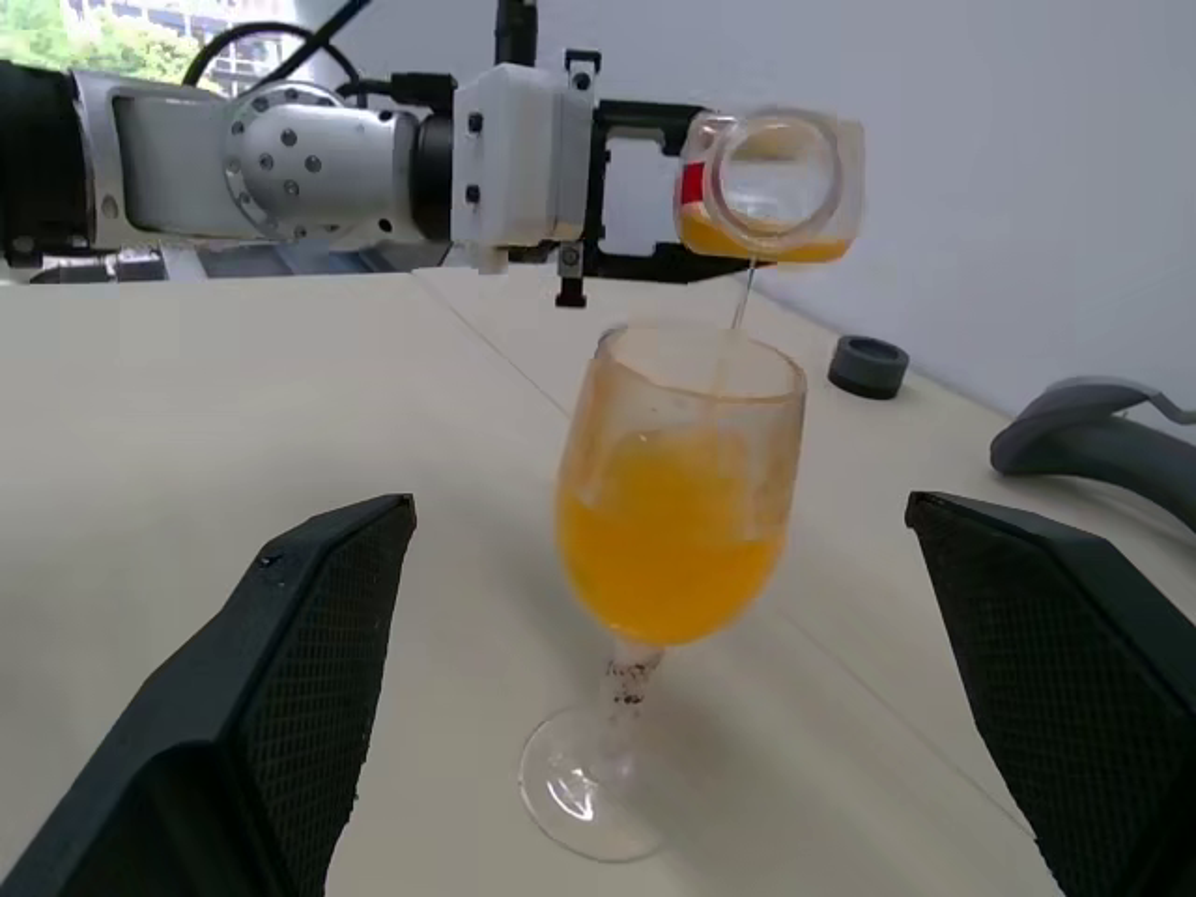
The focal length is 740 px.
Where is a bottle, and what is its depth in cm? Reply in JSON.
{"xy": [770, 182], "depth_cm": 21.8}
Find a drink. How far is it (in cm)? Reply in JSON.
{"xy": [666, 552], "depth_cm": 19.8}
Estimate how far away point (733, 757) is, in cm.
29.0
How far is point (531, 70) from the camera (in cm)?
22.7
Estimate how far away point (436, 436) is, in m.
0.47
